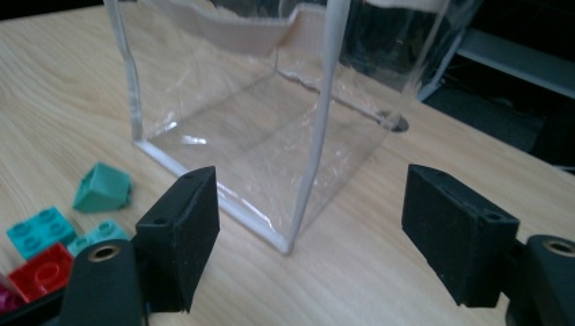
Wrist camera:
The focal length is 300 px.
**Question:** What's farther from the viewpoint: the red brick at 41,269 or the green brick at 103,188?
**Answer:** the green brick

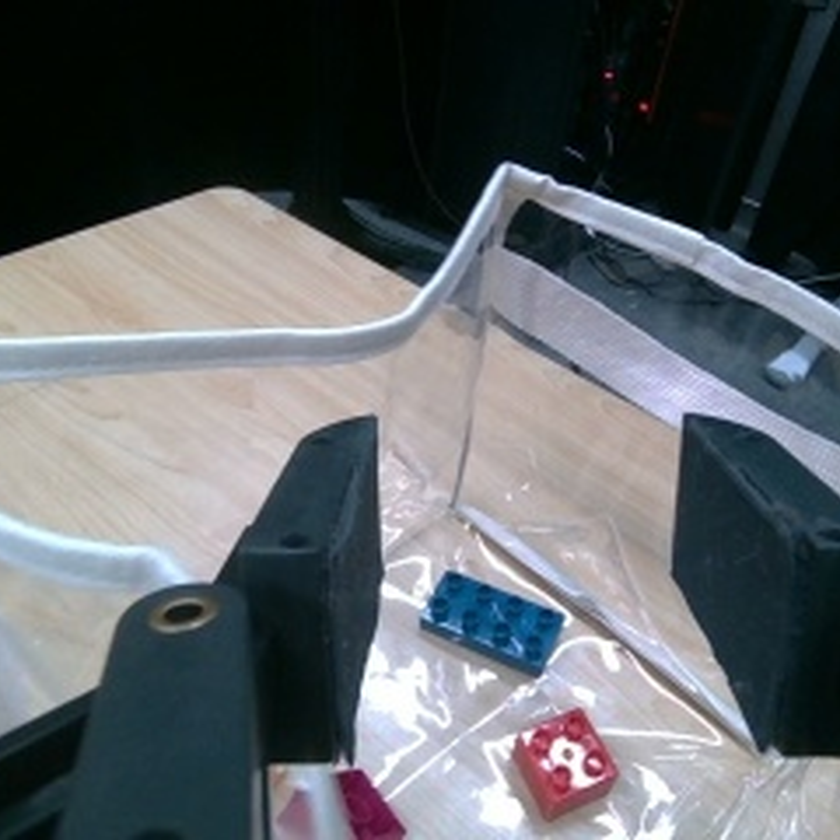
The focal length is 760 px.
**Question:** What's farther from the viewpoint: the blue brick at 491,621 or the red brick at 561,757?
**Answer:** the blue brick

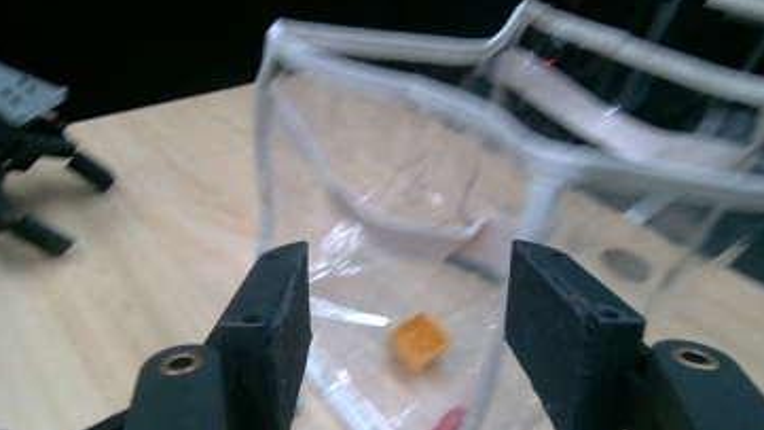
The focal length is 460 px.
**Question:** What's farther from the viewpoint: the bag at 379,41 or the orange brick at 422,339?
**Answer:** the orange brick

